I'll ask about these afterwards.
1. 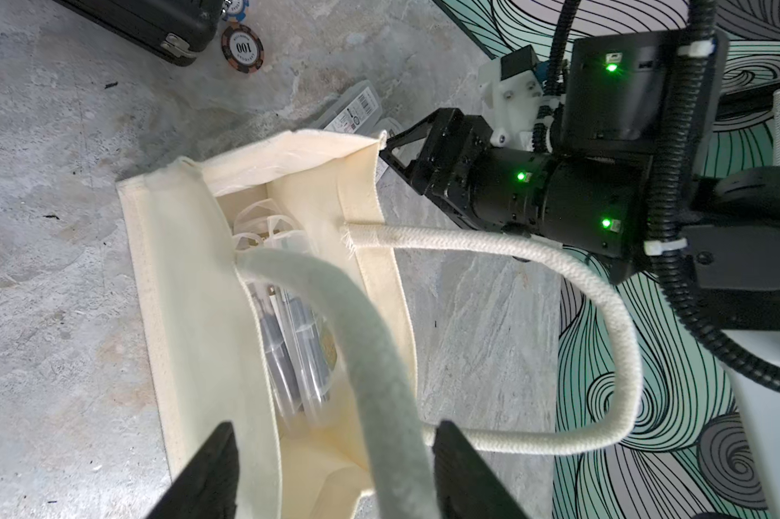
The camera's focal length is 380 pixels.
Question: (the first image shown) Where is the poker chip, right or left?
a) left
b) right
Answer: a

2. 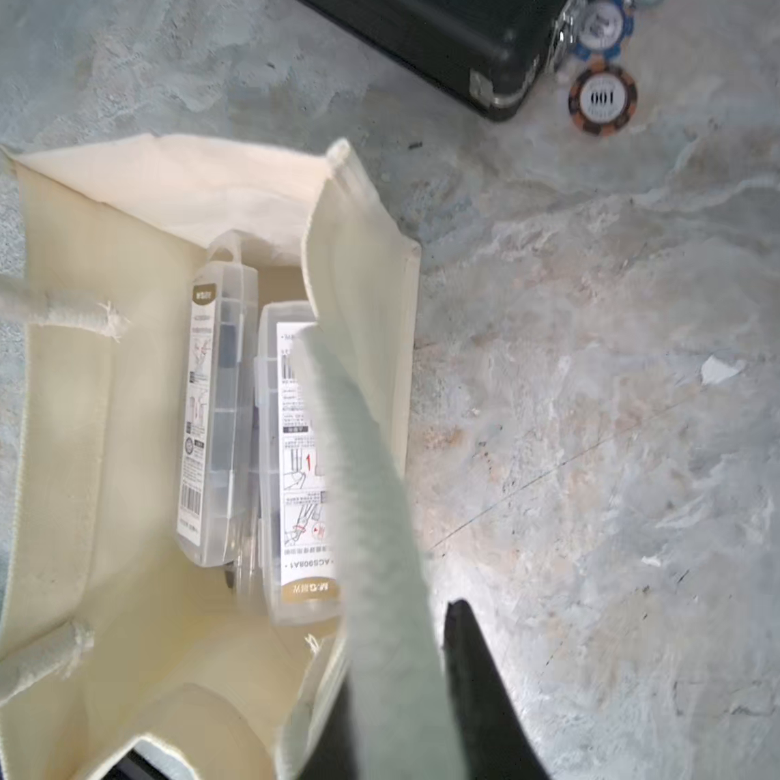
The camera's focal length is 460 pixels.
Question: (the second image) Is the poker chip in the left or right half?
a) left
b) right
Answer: b

